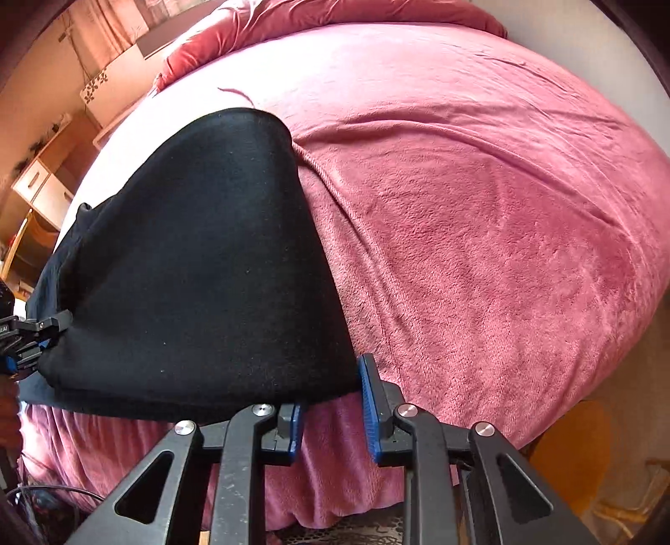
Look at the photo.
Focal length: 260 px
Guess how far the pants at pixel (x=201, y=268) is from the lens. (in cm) 12.8 cm
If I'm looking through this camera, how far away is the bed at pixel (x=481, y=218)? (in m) 0.139 m
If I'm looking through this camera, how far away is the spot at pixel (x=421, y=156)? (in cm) 16.2 cm
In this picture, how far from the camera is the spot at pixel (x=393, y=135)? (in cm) 17.4 cm
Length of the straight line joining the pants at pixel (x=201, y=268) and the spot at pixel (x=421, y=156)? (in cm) 16.6 cm
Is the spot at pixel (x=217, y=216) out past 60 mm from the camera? Yes
